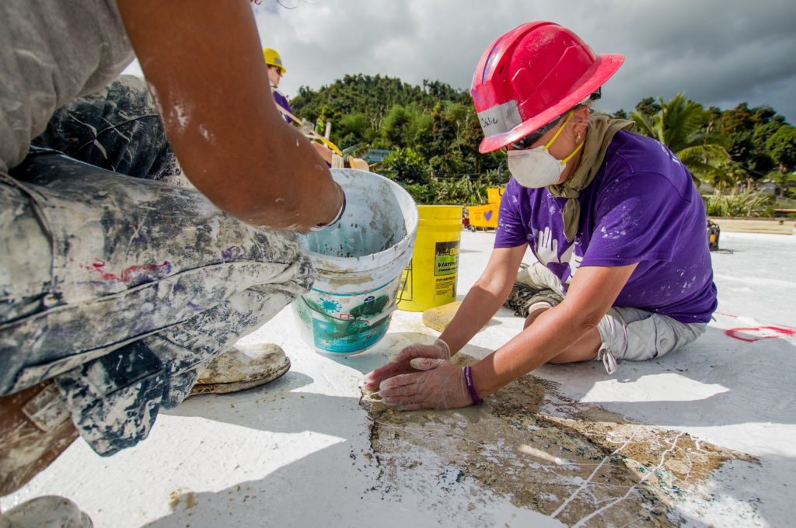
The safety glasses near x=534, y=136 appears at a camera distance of 36 in.
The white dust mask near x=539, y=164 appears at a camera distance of 37 in.
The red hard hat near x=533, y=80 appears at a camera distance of 36 in.
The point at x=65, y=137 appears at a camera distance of 27 in.
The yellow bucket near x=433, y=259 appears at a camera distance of 56 in.
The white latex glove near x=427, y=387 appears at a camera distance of 36 in.
